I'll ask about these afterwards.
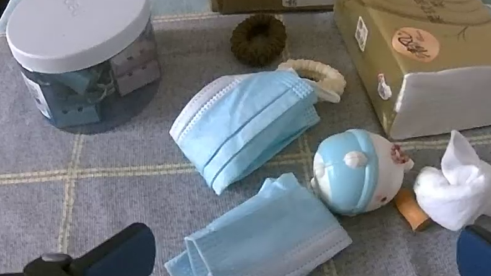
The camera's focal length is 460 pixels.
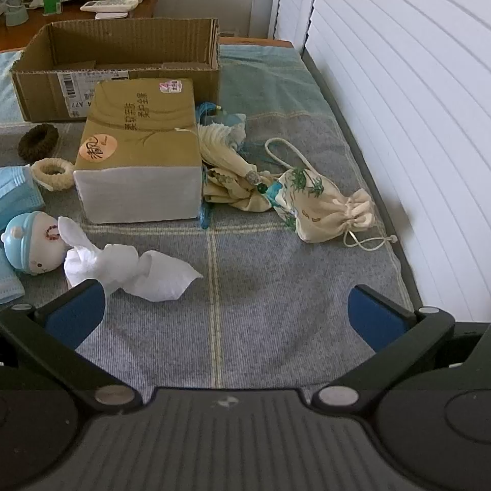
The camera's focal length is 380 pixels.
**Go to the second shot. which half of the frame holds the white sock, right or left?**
Left

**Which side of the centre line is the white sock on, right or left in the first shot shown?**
Right

